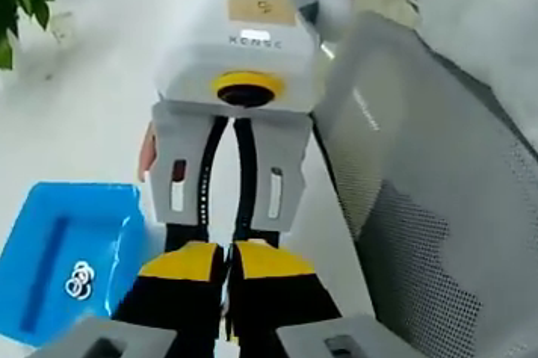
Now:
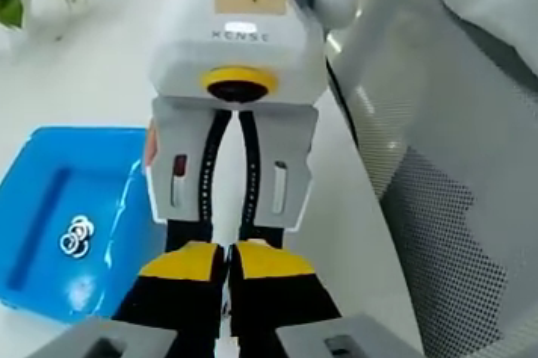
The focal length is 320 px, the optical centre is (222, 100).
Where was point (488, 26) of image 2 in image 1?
[465, 61]
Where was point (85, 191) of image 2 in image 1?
[84, 238]
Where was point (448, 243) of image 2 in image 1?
[421, 273]
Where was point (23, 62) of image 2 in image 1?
[17, 103]
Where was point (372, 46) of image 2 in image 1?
[350, 81]
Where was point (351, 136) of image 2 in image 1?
[327, 173]
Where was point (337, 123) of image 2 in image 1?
[316, 160]
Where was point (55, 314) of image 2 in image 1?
hidden
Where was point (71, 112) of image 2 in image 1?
[66, 158]
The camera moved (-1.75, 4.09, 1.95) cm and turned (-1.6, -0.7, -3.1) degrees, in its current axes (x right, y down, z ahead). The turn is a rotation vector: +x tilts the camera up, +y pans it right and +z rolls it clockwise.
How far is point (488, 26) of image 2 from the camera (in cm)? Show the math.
Same point in image 1: (465, 61)
Lens distortion: too large to triangulate
Estimated depth ≈ 20.4 cm
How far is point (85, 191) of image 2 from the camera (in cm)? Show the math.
Same point in image 1: (84, 238)
Lens distortion: too large to triangulate
Estimated depth ≈ 27.0 cm
